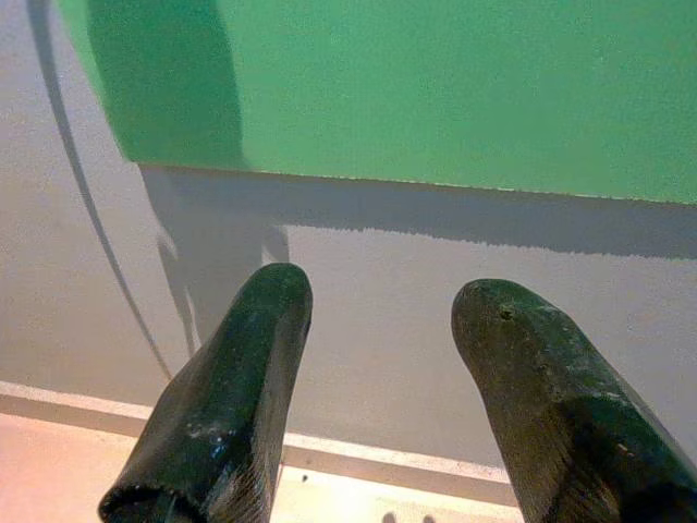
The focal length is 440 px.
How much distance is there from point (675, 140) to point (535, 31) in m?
0.098

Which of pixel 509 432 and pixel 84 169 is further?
pixel 84 169

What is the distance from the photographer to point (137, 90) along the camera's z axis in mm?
272

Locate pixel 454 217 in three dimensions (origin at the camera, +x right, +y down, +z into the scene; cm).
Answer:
(7.4, -2.8, 30.8)

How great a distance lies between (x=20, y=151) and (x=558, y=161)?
38.6 cm

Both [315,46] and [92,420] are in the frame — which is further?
[92,420]

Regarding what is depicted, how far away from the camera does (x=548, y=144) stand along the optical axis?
0.804 feet

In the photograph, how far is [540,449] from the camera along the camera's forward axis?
6.5 cm

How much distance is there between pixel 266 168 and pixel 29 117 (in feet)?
0.593

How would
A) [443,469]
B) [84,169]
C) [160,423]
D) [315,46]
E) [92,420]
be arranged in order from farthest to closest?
[92,420] → [443,469] → [84,169] → [315,46] → [160,423]

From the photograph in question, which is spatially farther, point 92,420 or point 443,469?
point 92,420

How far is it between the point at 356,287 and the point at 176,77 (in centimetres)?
20.7

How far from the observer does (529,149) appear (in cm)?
24.9

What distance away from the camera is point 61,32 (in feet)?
0.881

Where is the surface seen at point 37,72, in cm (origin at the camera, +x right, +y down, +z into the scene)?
(-20.5, -12.2, 29.0)

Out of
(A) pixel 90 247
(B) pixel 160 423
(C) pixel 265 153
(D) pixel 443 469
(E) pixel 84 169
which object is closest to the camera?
(B) pixel 160 423

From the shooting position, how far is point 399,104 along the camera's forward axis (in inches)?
9.67

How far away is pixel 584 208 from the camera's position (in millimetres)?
285

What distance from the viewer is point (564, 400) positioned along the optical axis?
0.061 meters

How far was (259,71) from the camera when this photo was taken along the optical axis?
9.78 inches

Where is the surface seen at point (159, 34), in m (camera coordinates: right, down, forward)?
(-0.106, -0.124, 0.245)

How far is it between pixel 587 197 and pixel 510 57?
112mm

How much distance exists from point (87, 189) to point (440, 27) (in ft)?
0.981
